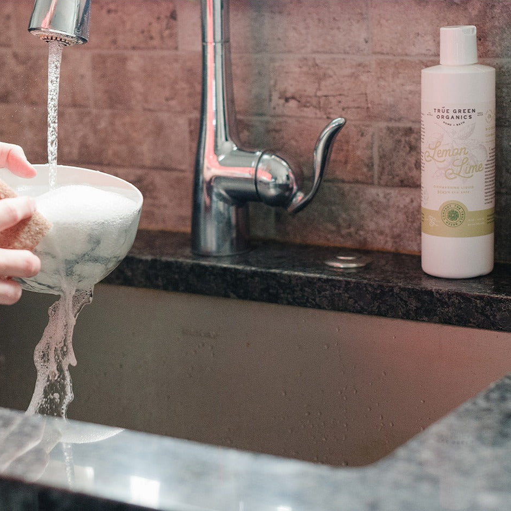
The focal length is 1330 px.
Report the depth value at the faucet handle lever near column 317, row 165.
Around 1.078 m
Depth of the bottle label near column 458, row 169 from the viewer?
Around 1.019 m
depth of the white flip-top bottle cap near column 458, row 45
Around 0.994 m
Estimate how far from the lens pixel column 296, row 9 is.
Around 1.117 m
